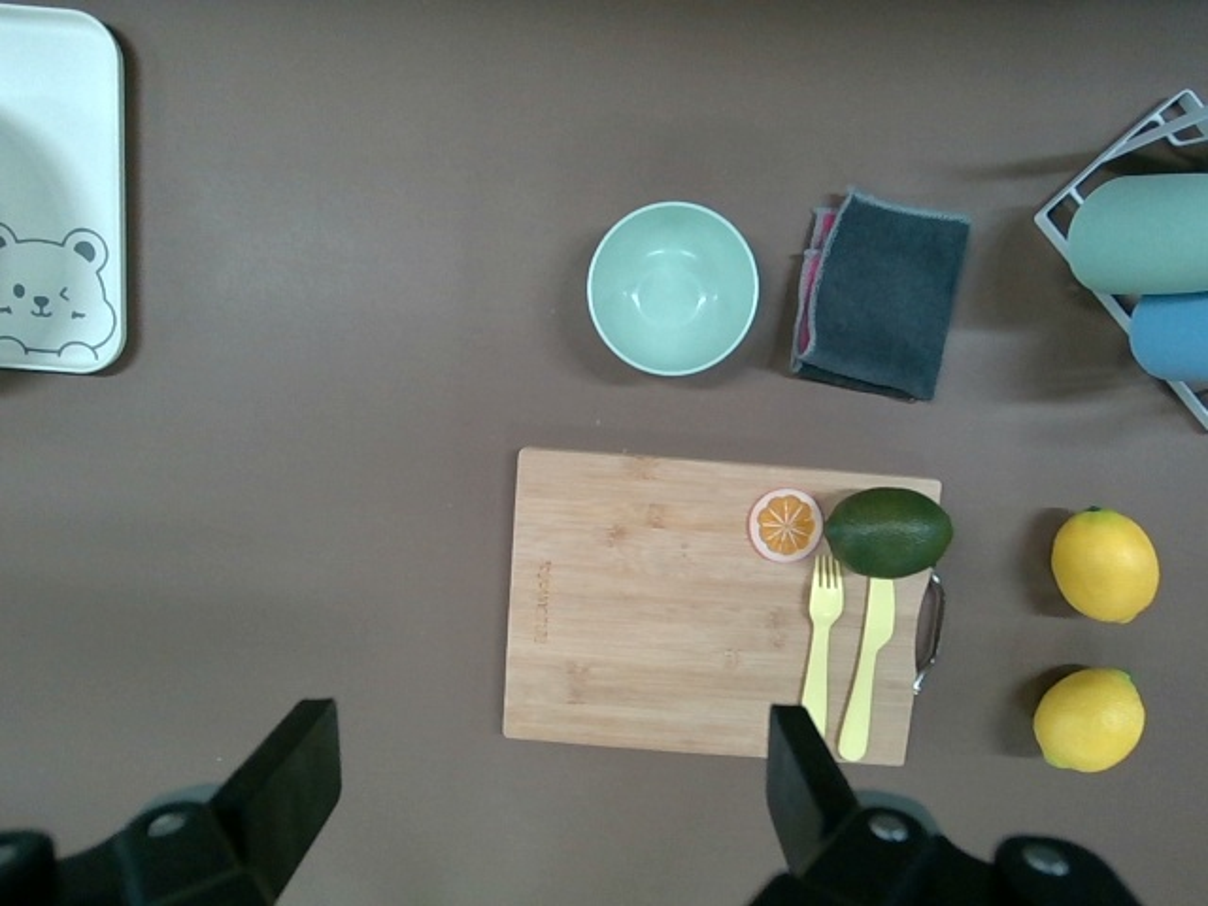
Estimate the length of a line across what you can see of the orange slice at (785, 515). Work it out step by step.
True size ≈ 5.7 cm
Opposite edges: (785, 489), (785, 561)
Apparent size = 561 - 489 = 72 px
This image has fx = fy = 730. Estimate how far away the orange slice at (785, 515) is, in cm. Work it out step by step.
Distance = focal length × true size / apparent size = 730 × 5.7 / 72 = 57.8 cm
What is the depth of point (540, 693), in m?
0.593
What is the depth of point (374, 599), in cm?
59.9
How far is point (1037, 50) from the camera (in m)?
0.544
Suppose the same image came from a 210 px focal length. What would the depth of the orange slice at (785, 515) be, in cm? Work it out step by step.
Distance = focal length × true size / apparent size = 210 × 5.7 / 72 = 16.6 cm
